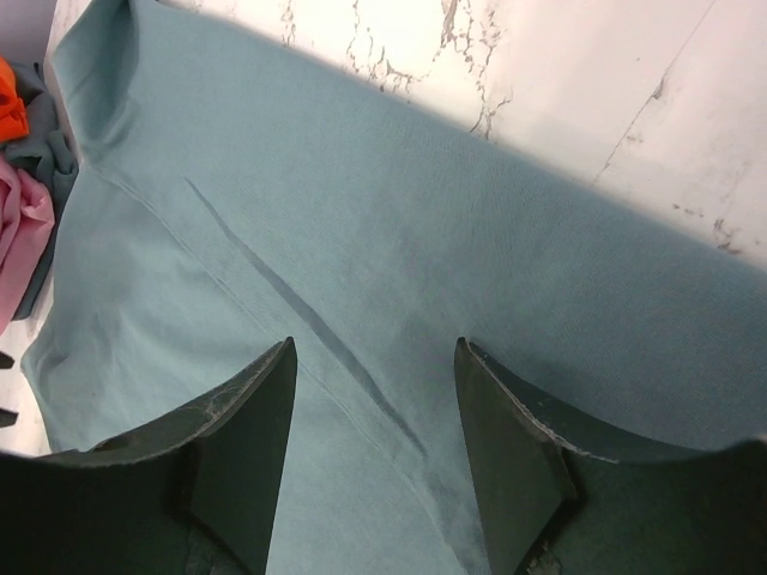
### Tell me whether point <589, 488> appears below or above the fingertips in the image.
Below.

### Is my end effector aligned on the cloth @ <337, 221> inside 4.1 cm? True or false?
True.

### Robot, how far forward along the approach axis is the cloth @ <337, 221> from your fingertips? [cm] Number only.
7

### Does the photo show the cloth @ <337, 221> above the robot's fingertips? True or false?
True.

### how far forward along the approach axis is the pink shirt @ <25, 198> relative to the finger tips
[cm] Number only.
25

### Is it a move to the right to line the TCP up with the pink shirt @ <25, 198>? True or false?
False.

